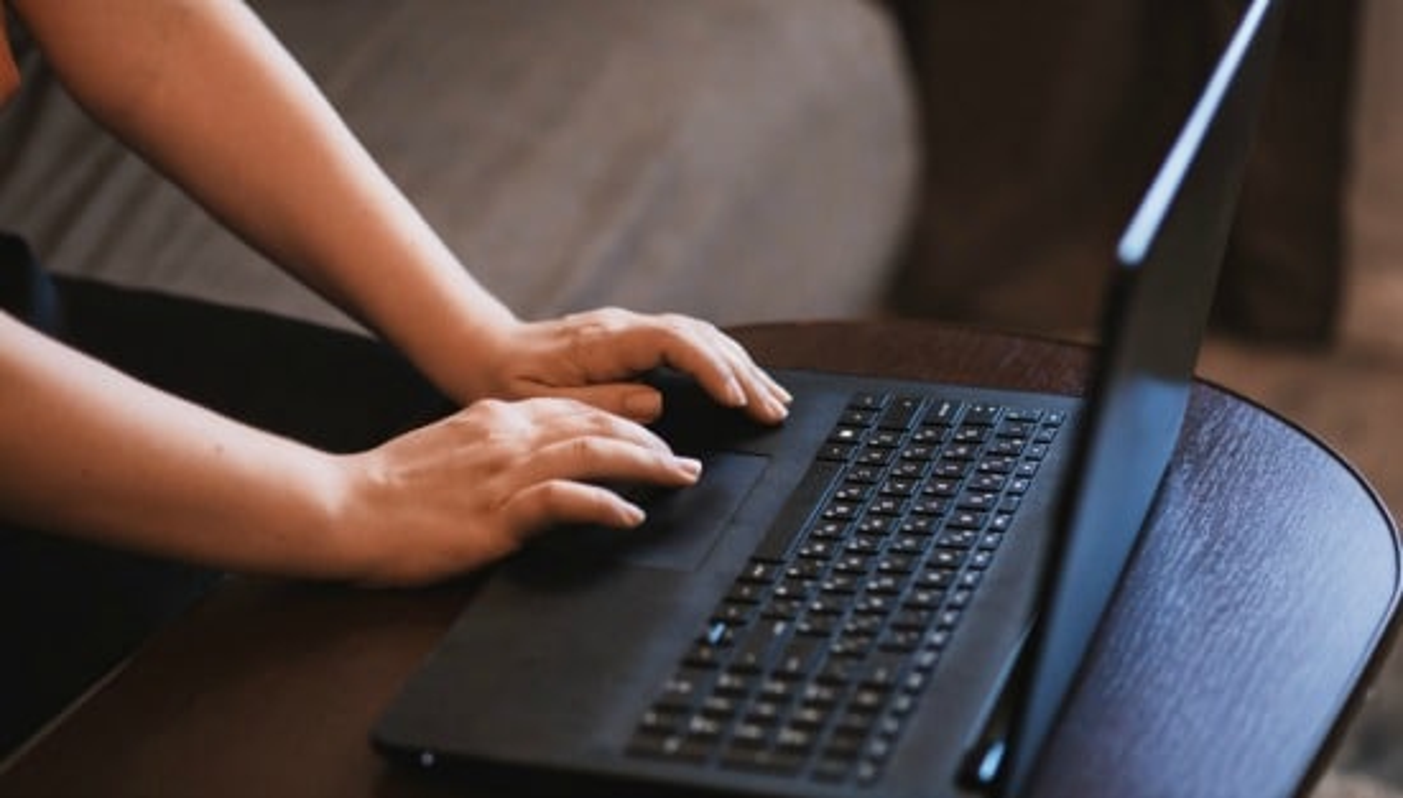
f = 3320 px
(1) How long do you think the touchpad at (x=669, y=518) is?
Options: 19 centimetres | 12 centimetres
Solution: 12 centimetres
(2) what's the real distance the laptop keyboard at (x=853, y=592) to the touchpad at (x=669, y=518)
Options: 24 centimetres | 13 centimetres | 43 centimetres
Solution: 13 centimetres
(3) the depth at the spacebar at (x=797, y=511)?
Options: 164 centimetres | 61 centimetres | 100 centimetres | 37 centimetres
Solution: 164 centimetres
